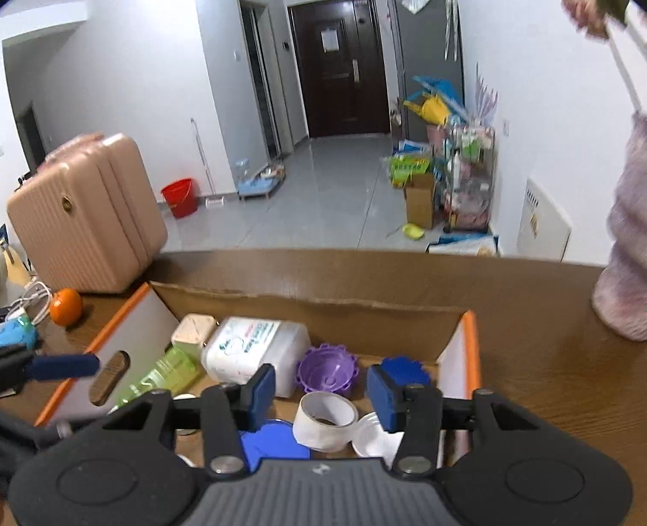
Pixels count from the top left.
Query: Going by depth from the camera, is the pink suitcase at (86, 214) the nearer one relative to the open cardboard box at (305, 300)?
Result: No.
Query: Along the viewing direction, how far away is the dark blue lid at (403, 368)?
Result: 25.1 cm, roughly.
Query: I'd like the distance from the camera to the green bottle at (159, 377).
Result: Depth: 25.8 cm.
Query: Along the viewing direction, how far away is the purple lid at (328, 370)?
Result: Roughly 25.6 cm from the viewpoint.
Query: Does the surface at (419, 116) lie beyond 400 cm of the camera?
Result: No.
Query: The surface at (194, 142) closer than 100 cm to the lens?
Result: No.
